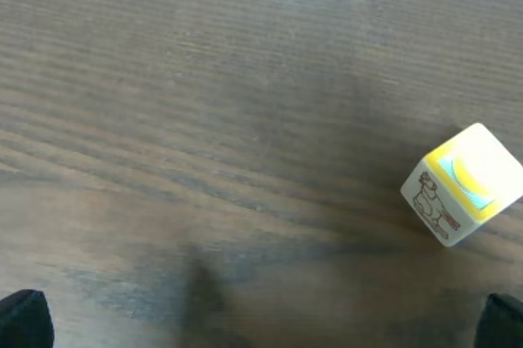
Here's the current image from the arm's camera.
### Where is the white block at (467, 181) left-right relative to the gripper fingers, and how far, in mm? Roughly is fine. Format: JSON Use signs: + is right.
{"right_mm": 74}

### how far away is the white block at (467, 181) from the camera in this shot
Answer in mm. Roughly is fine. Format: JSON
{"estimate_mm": 162}

